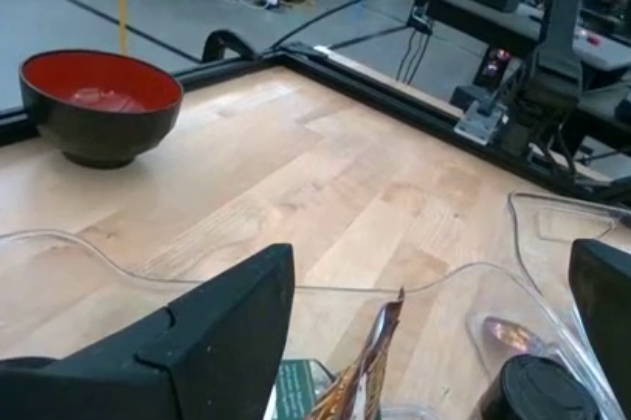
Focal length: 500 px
Prompt: what's the side-to-side gap from the fingers to the black-lidded jar located at <538, 409>
Response: Just about 5.1 centimetres right.

Prompt: Looking down the gripper's axis, how far ahead of the tips is the red bowl located at <132, 96>?
Response: Looks like 33.2 centimetres.

Prompt: Need depth of the black-lidded jar located at <538, 409> from the camera.
Response: It's roughly 19.4 centimetres from the lens.

